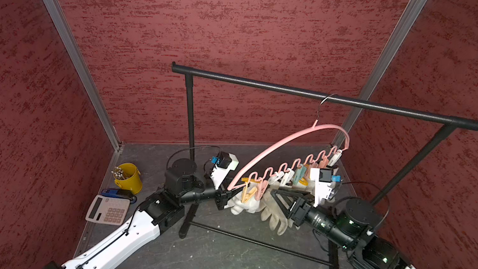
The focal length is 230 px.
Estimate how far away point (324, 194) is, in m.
0.529
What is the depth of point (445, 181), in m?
0.673
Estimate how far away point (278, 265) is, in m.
0.848
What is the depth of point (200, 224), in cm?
94.3
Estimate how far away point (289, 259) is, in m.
0.860
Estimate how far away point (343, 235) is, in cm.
46.9
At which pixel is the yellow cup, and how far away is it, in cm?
(128, 177), 94.8 cm
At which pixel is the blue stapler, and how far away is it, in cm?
(125, 194), 97.5 cm
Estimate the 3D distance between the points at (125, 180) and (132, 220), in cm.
49.6
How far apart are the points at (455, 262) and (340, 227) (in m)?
0.477
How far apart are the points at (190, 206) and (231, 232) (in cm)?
20.3
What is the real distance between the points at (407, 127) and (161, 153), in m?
1.046
